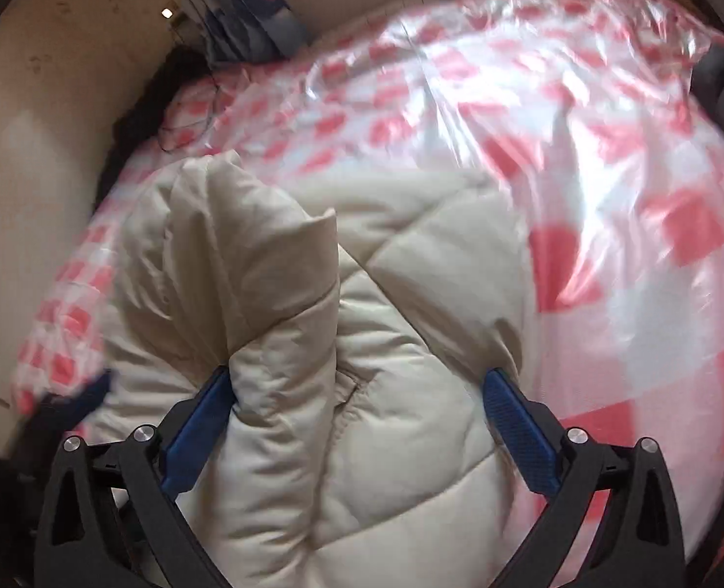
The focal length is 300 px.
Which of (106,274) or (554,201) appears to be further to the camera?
(106,274)

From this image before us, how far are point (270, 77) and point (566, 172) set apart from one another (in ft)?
2.520

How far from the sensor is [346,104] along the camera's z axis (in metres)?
0.413

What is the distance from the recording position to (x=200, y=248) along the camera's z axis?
128mm

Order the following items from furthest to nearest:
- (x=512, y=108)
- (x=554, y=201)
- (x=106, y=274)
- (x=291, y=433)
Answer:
(x=106, y=274) > (x=512, y=108) > (x=554, y=201) > (x=291, y=433)

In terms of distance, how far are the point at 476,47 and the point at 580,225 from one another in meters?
0.438

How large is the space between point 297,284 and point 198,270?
0.175 ft

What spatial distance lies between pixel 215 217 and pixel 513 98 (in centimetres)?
33.1

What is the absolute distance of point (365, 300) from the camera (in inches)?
5.42

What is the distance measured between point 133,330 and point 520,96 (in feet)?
1.364

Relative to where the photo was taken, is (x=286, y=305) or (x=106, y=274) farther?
(x=106, y=274)

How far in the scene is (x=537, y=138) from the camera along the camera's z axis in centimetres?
20.7

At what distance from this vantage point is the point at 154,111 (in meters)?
0.649

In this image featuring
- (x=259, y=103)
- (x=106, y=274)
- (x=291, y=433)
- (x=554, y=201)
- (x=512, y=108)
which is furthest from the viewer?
(x=259, y=103)

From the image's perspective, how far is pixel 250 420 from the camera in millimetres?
108

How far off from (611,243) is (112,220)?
89.5cm

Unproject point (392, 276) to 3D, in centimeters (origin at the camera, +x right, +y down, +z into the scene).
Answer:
(1.4, -0.8, 14.0)

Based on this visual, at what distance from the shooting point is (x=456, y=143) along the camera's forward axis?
0.263m

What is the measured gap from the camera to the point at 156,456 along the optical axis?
0.062 meters

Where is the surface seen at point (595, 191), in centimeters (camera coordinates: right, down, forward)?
(16.1, -7.0, 15.3)

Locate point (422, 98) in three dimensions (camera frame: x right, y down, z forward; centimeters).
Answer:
(7.9, -25.2, 32.7)

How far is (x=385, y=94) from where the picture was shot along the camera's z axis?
376 mm

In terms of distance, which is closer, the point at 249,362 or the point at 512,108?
the point at 249,362
